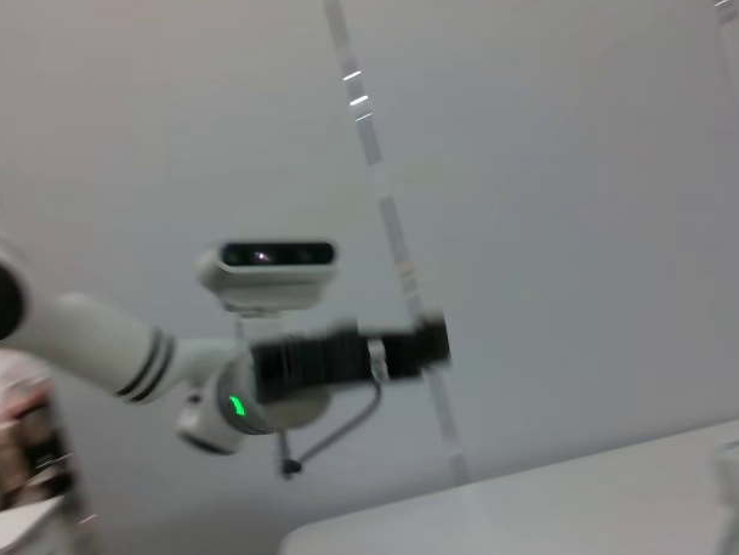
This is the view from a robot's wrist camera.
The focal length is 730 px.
Measured from the camera, the closer of the point at x=676, y=228 and the point at x=35, y=463 is the point at x=676, y=228.
Measured from the camera, the closer of the point at x=654, y=514 and the point at x=655, y=182 is the point at x=654, y=514.
The distance from the camera to the point at x=38, y=30 is 75.5 centimeters.
The distance from the point at x=38, y=30 to the point at x=648, y=332 is 71.3 centimeters.
The depth of the point at x=648, y=332 is 80.6 centimeters.
By my estimate, the point at x=305, y=483 is 80.7 centimeters from the camera.
